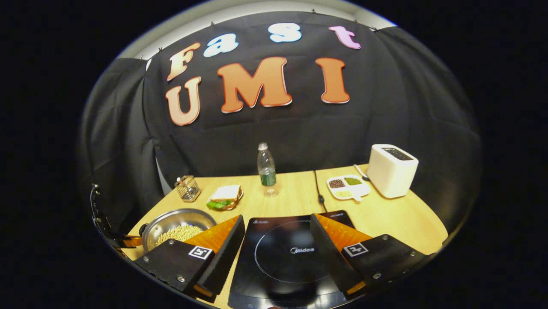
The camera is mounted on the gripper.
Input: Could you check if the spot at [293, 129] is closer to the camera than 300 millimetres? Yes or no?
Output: no
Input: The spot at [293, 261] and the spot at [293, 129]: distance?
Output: 60.0 centimetres
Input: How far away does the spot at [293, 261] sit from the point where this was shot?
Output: 19.4 centimetres
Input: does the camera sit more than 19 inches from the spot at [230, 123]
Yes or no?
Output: yes
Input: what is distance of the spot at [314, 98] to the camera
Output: 58.7 centimetres
